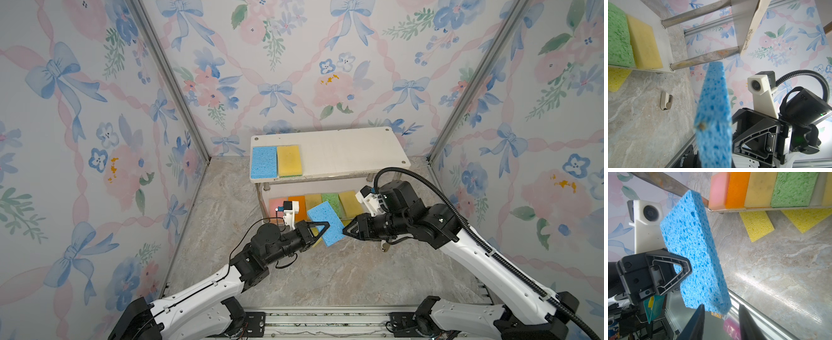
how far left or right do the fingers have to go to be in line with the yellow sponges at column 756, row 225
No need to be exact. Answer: 4 inches to the right
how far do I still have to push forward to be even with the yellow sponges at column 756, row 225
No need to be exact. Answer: around 10 inches
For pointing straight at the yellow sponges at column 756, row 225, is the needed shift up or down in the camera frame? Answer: up
